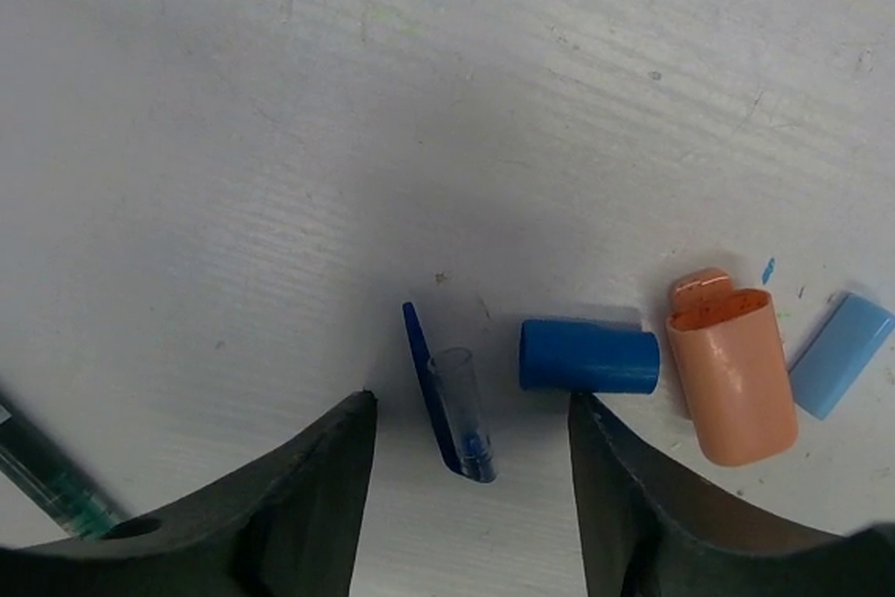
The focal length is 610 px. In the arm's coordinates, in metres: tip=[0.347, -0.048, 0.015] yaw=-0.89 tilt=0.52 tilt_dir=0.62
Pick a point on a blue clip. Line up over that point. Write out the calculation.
Blue clip: at (454, 412)
Where the gripper would land: (475, 400)
Offset right in the image ≈ -0.005 m
Offset up in the image ≈ -0.002 m
Image right, in the arm's axes = (cos(yaw), sin(yaw)) = (cos(-0.89), sin(-0.89)) = (0.629, -0.777)
Image up, in the arm's axes = (-sin(yaw), cos(yaw)) = (0.777, 0.629)
Move = offset right × image right + offset up × image up = -0.005 × (0.629, -0.777) + (-0.002) × (0.777, 0.629) = (-0.005, 0.003) m
Target = tip + move = (0.347, -0.048) + (-0.005, 0.003) = (0.342, -0.045) m
Length of the move = √((-0.005)² + 0.003²) = 0.006 m
Lined up to begin with (within 0.02 m)? 0.006 < 0.02, so yes
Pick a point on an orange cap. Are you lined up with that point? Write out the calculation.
Orange cap: at (730, 373)
Where the gripper would land: (475, 400)
Offset right in the image ≈ 0.055 m
Offset up in the image ≈ 0.014 m
Image right, in the arm's axes = (cos(yaw), sin(yaw)) = (cos(-0.89), sin(-0.89)) = (0.629, -0.777)
Image up, in the arm's axes = (-sin(yaw), cos(yaw)) = (0.777, 0.629)
Move = offset right × image right + offset up × image up = 0.055 × (0.629, -0.777) + 0.014 × (0.777, 0.629) = (0.045, -0.034) m
Target = tip + move = (0.347, -0.048) + (0.045, -0.034) = (0.392, -0.082) m
Length of the move = √(0.045² + (-0.034)²) = 0.056 m
Lined up (within 0.02 m)? 0.056 ≥ 0.02, so no
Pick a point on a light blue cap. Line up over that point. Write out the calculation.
Light blue cap: at (842, 354)
Where the gripper would land: (475, 400)
Offset right in the image ≈ 0.087 m
Offset up in the image ≈ 0.014 m
Image right, in the arm's axes = (cos(yaw), sin(yaw)) = (cos(-0.89), sin(-0.89)) = (0.629, -0.777)
Image up, in the arm's axes = (-sin(yaw), cos(yaw)) = (0.777, 0.629)
Move = offset right × image right + offset up × image up = 0.087 × (0.629, -0.777) + 0.014 × (0.777, 0.629) = (0.066, -0.059) m
Target = tip + move = (0.347, -0.048) + (0.066, -0.059) = (0.413, -0.107) m
Length of the move = √(0.066² + (-0.059)²) = 0.089 m
Lined up to begin with (within 0.02 m)? 0.089 ≥ 0.02, so no
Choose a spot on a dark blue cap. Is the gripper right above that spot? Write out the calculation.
Dark blue cap: at (588, 356)
Where the gripper would land: (475, 400)
Offset right in the image ≈ 0.025 m
Offset up in the image ≈ 0.017 m
Image right, in the arm's axes = (cos(yaw), sin(yaw)) = (cos(-0.89), sin(-0.89)) = (0.629, -0.777)
Image up, in the arm's axes = (-sin(yaw), cos(yaw)) = (0.777, 0.629)
Move = offset right × image right + offset up × image up = 0.025 × (0.629, -0.777) + 0.017 × (0.777, 0.629) = (0.029, -0.009) m
Target = tip + move = (0.347, -0.048) + (0.029, -0.009) = (0.376, -0.057) m
Length of the move = √(0.029² + (-0.009)²) = 0.030 m
Lined up (within 0.02 m)? 0.030 ≥ 0.02, so no
